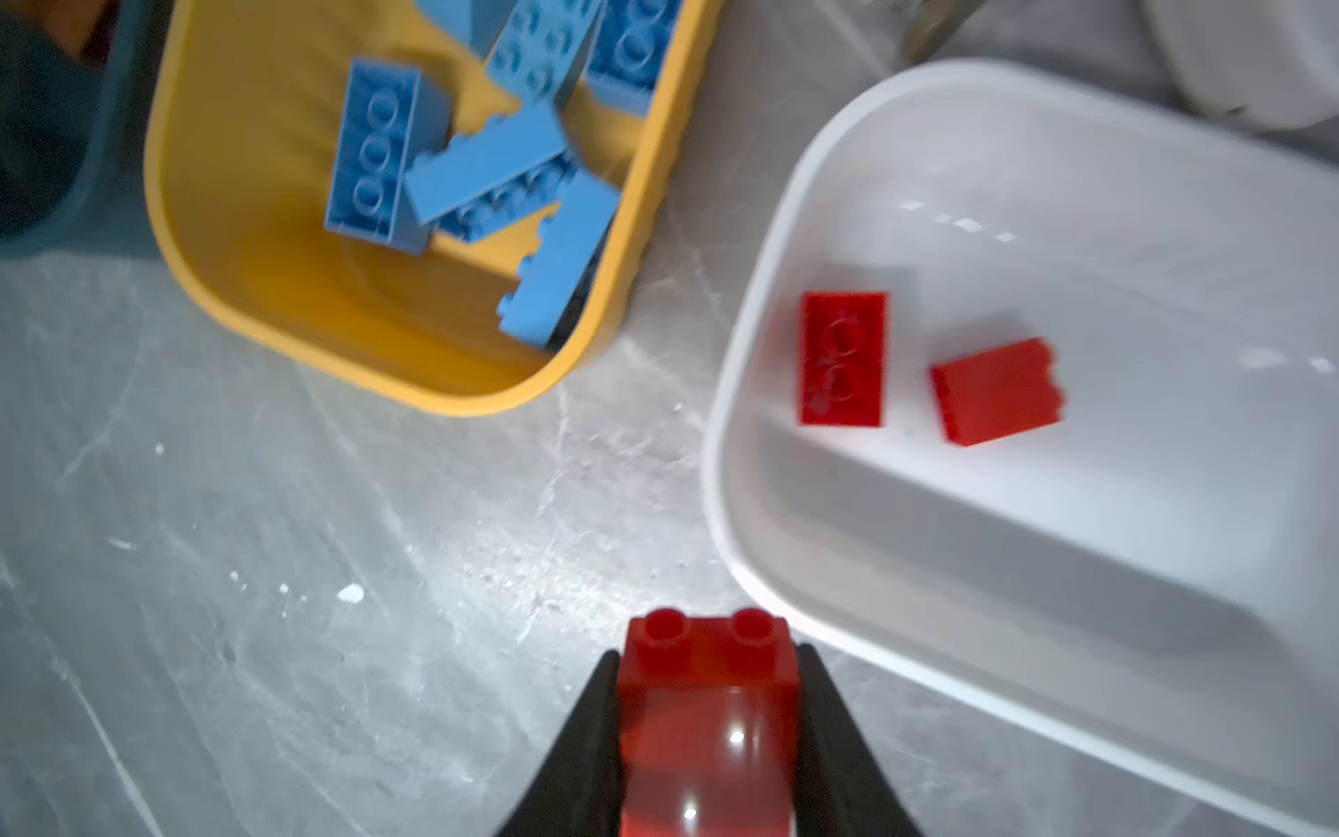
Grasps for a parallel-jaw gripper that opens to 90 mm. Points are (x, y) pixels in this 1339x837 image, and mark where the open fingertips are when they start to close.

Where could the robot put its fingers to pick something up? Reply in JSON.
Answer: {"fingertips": [[974, 322], [1005, 458]]}

